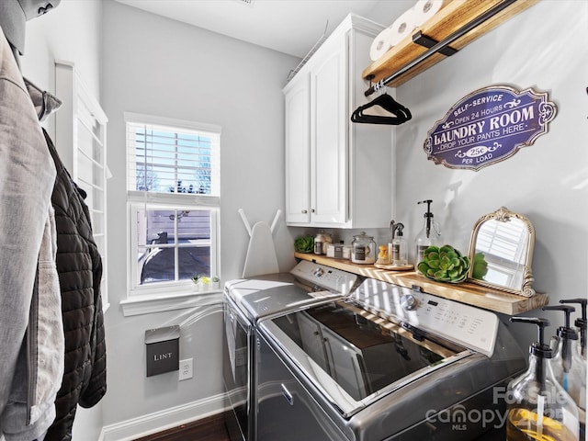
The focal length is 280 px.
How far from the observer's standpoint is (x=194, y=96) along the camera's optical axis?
2117 mm

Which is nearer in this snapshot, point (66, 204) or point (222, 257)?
point (66, 204)

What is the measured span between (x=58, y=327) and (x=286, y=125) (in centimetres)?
211

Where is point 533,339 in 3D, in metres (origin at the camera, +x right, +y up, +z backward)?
(0.92, -0.46, -1.06)

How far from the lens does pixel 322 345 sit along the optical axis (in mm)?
1090

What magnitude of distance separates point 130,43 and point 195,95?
0.51m

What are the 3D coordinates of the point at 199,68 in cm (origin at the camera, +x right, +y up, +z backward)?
(-73, 118, -214)

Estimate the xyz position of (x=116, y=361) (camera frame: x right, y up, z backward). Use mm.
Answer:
(-1206, -956, -1868)

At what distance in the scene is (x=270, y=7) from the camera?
1.92m

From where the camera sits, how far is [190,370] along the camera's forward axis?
2.06 metres

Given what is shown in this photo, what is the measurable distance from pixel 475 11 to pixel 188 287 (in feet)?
7.69

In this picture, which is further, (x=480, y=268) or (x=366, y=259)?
(x=366, y=259)

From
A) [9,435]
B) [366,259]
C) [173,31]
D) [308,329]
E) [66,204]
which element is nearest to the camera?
[9,435]

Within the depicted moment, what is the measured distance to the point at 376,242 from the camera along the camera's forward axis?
1871mm

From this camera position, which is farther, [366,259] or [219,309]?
[219,309]

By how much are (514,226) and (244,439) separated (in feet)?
5.46

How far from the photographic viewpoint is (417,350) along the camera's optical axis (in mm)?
985

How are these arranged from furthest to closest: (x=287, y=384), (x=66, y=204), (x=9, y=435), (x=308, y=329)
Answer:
1. (x=308, y=329)
2. (x=287, y=384)
3. (x=66, y=204)
4. (x=9, y=435)

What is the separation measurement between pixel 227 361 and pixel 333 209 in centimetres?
133

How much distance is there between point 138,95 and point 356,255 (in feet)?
6.14

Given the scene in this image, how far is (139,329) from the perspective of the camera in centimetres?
195

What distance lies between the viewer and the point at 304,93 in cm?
207

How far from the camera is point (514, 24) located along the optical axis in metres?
1.16
